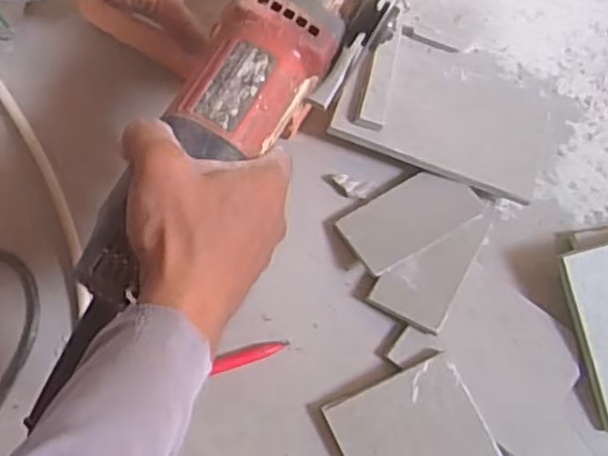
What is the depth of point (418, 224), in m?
0.483
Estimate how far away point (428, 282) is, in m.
0.476
